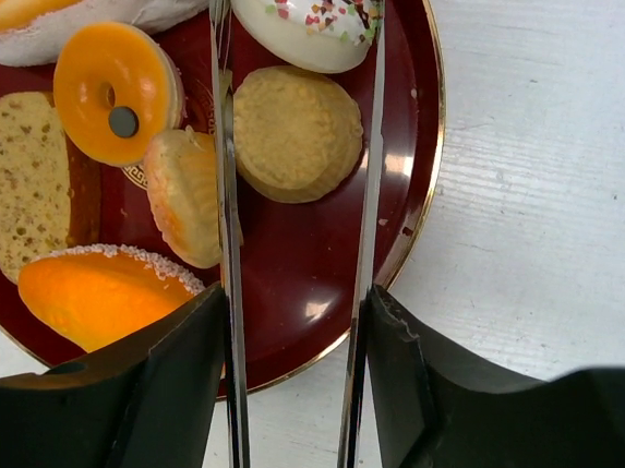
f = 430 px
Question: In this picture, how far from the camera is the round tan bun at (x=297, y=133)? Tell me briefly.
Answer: The depth is 7.6 inches.

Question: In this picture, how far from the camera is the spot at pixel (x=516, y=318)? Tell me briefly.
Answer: The depth is 8.6 inches.

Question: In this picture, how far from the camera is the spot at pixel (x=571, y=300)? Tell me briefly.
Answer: The depth is 8.4 inches.

